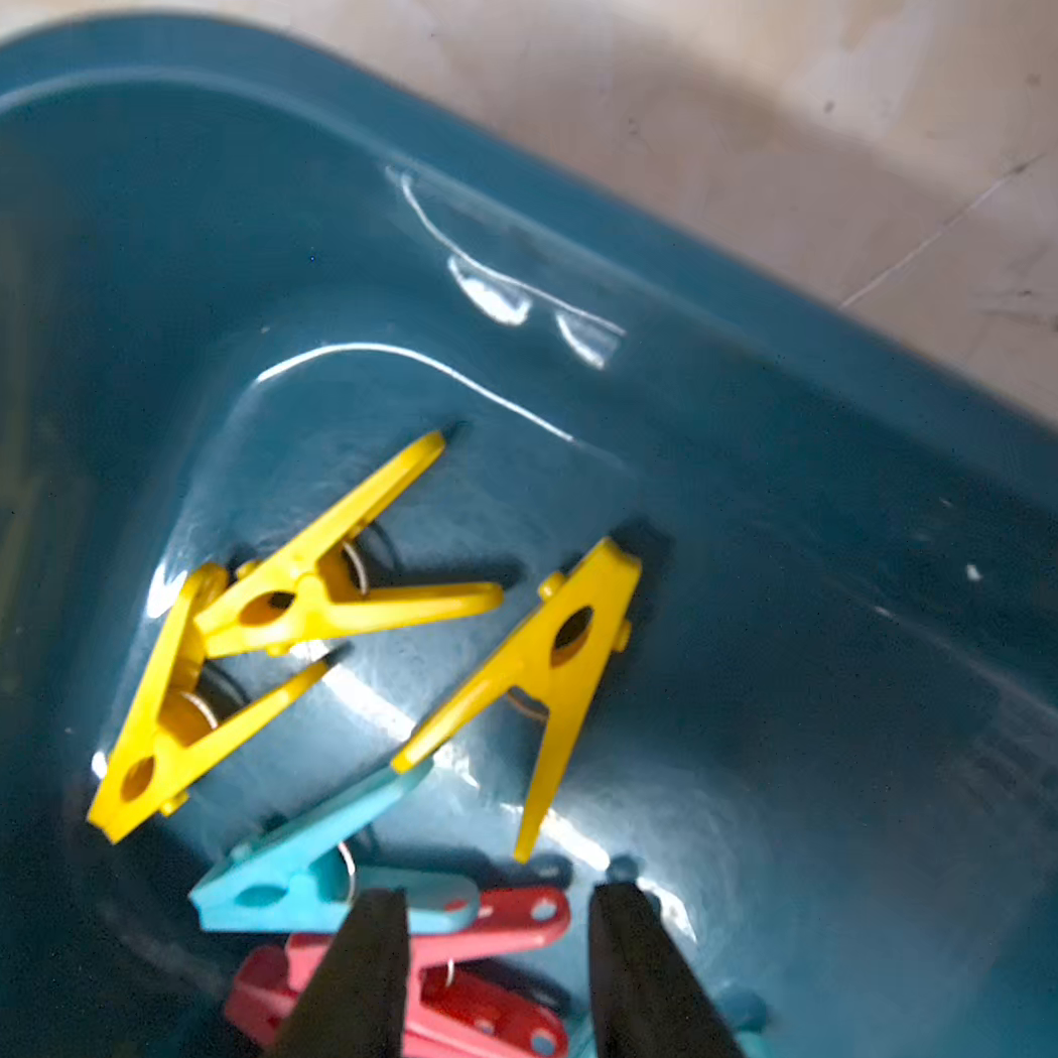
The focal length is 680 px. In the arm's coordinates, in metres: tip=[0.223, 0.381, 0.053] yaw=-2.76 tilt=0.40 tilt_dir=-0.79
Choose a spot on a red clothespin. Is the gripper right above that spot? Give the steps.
Red clothespin: at (490, 1017)
Going straight down, the gripper lands at: (519, 824)
Gap right in the image ≈ -0.006 m
Gap up in the image ≈ -0.036 m
Image right, in the arm's axes = (cos(yaw), sin(yaw)) = (cos(-2.76), sin(-2.76)) = (-0.928, -0.372)
Image up, in the arm's axes = (-sin(yaw), cos(yaw)) = (0.372, -0.928)
Move = gap right · image right + gap up · image up = -0.006 · (-0.928, -0.372) + (-0.036) · (0.372, -0.928) = (-0.008, 0.036) m
Goal = tip + move = (0.223, 0.381) + (-0.008, 0.036) = (0.215, 0.417) m
Length of the move = √((-0.008)² + 0.036²) = 0.037 m
Lined up (within 0.02 m)? 0.037 ≥ 0.02, so no
